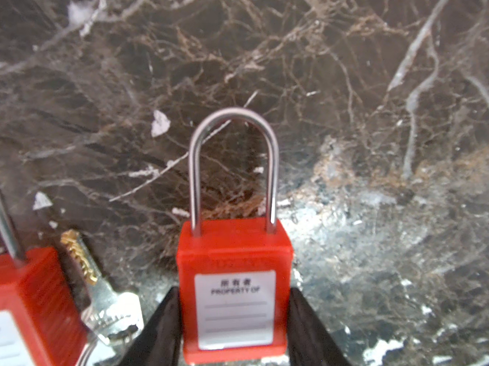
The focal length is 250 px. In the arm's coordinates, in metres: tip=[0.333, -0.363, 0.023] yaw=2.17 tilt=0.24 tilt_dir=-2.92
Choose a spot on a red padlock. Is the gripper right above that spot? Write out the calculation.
Red padlock: at (235, 256)
Where the gripper would land: (229, 303)
Gap right in the picture ≈ 0.000 m
Gap up in the picture ≈ 0.025 m
Picture right, in the arm's axes = (cos(yaw), sin(yaw)) = (cos(2.17), sin(2.17)) = (-0.564, 0.826)
Picture up, in the arm's axes = (-sin(yaw), cos(yaw)) = (-0.826, -0.564)
Move = gap right × picture right + gap up × picture up = 0.000 × (-0.564, 0.826) + 0.025 × (-0.826, -0.564) = (-0.021, -0.014) m
Target = tip + move = (0.333, -0.363) + (-0.021, -0.014) = (0.312, -0.377) m
Length of the move = √((-0.021)² + (-0.014)²) = 0.025 m
Lined up (within 0.02 m)? 0.025 ≥ 0.02, so no
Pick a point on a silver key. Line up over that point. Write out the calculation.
Silver key: at (113, 317)
Where the gripper would land: (229, 303)
Gap right in the picture ≈ -0.049 m
Gap up in the picture ≈ -0.013 m
Picture right, in the arm's axes = (cos(yaw), sin(yaw)) = (cos(2.17), sin(2.17)) = (-0.564, 0.826)
Picture up, in the arm's axes = (-sin(yaw), cos(yaw)) = (-0.826, -0.564)
Move = gap right × picture right + gap up × picture up = -0.049 × (-0.564, 0.826) + (-0.013) × (-0.826, -0.564) = (0.038, -0.033) m
Target = tip + move = (0.333, -0.363) + (0.038, -0.033) = (0.371, -0.396) m
Length of the move = √(0.038² + (-0.033)²) = 0.050 m
Lined up already (within 0.02 m)? 0.050 ≥ 0.02, so no
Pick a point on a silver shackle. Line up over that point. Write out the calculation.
Silver shackle: at (242, 114)
Where the gripper would land: (229, 303)
Gap right in the picture ≈ 0.004 m
Gap up in the picture ≈ 0.066 m
Picture right, in the arm's axes = (cos(yaw), sin(yaw)) = (cos(2.17), sin(2.17)) = (-0.564, 0.826)
Picture up, in the arm's axes = (-sin(yaw), cos(yaw)) = (-0.826, -0.564)
Move = gap right × picture right + gap up × picture up = 0.004 × (-0.564, 0.826) + 0.066 × (-0.826, -0.564) = (-0.057, -0.034) m
Target = tip + move = (0.333, -0.363) + (-0.057, -0.034) = (0.276, -0.397) m
Length of the move = √((-0.057)² + (-0.034)²) = 0.066 m
Lined up already (within 0.02 m)? 0.066 ≥ 0.02, so no
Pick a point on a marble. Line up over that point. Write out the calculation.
Marble: at (408, 56)
Where the gripper would land: (229, 303)
Gap right in the picture ≈ 0.064 m
Gap up in the picture ≈ 0.086 m
Picture right, in the arm's axes = (cos(yaw), sin(yaw)) = (cos(2.17), sin(2.17)) = (-0.564, 0.826)
Picture up, in the arm's axes = (-sin(yaw), cos(yaw)) = (-0.826, -0.564)
Move = gap right × picture right + gap up × picture up = 0.064 × (-0.564, 0.826) + 0.086 × (-0.826, -0.564) = (-0.107, 0.004) m
Target = tip + move = (0.333, -0.363) + (-0.107, 0.004) = (0.226, -0.359) m
Length of the move = √((-0.107)² + 0.004²) = 0.107 m
Lined up already (within 0.02 m)? 0.107 ≥ 0.02, so no
